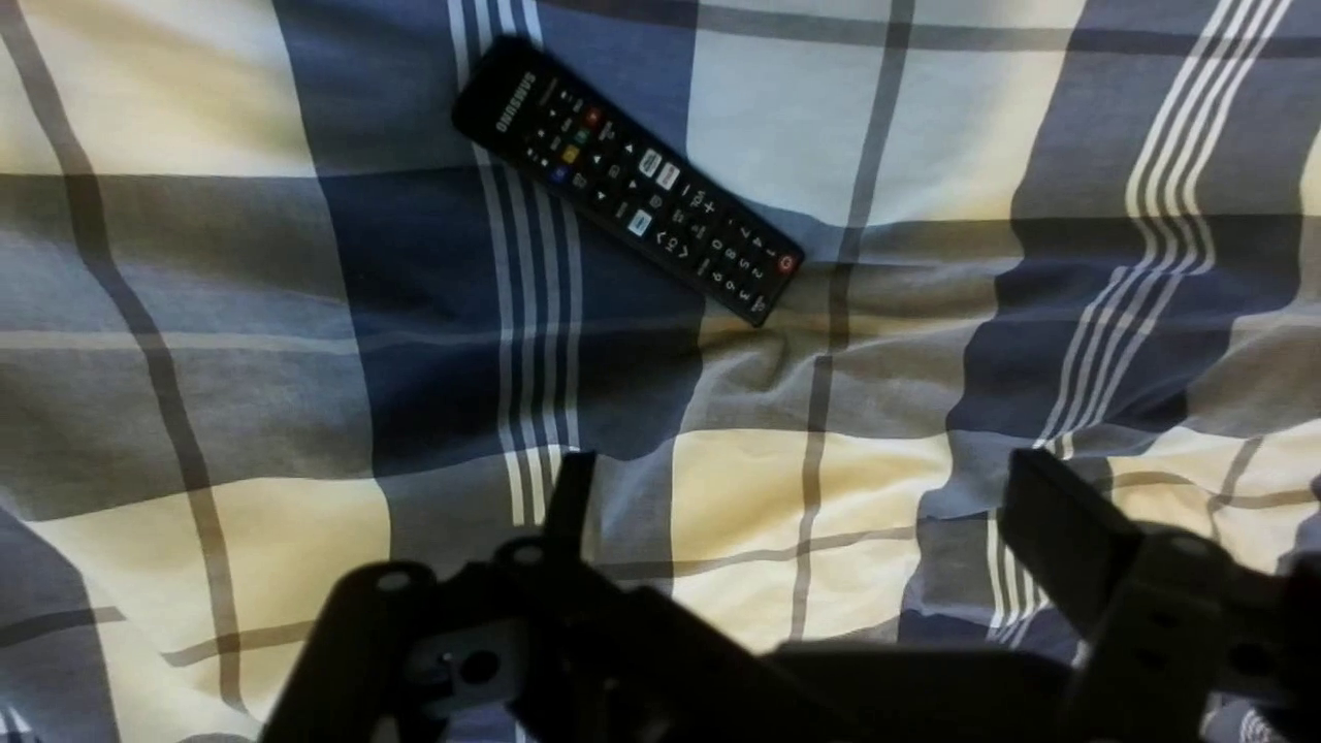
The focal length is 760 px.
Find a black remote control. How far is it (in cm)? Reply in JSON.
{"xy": [529, 111], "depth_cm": 29.2}
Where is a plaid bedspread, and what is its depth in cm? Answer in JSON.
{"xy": [327, 331], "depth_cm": 31.5}
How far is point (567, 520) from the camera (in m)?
0.13
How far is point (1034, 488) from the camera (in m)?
0.15
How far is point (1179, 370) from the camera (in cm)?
42.1
